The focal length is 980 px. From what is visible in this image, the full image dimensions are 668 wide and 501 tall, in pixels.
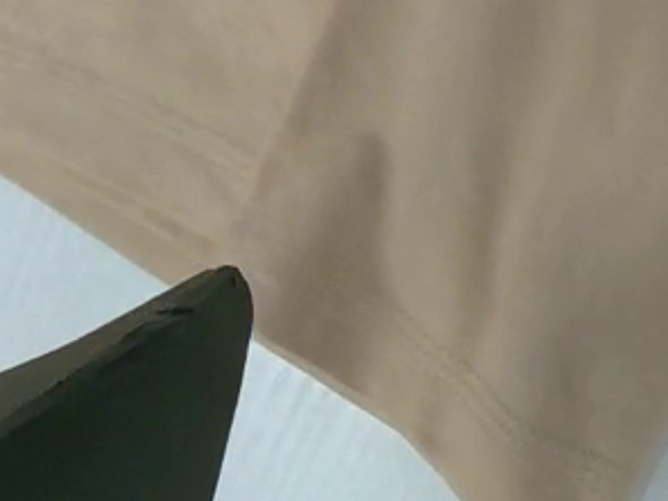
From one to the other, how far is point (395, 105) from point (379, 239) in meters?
0.03

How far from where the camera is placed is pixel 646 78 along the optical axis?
19.5cm

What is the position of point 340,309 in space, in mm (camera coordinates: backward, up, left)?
(-231, -13, -3)

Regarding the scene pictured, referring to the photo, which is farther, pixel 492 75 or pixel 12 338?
pixel 12 338

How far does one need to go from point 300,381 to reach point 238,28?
0.278 ft

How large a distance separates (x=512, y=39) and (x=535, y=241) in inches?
1.74

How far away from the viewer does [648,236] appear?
19.8cm

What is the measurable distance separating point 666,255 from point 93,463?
0.426 feet

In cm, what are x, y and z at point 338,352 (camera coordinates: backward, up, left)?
(-23.2, -2.3, -0.2)

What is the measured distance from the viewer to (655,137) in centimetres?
19.5

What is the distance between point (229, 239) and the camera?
24.3cm

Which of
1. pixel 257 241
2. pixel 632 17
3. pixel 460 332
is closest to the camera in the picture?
pixel 632 17

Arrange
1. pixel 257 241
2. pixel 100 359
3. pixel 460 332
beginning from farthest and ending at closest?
pixel 257 241 > pixel 460 332 > pixel 100 359

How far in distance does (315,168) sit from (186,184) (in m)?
0.04

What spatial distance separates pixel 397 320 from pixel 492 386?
26 mm

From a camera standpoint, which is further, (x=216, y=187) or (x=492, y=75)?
(x=216, y=187)

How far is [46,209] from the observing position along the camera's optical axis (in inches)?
10.51

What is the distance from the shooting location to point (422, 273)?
222mm

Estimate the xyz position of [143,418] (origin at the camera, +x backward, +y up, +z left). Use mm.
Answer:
(-119, -19, 21)

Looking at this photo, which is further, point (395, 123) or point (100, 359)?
point (395, 123)

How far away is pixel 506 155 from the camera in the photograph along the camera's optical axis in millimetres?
210

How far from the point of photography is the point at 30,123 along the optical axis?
26.5cm

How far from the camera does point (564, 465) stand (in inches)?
8.22
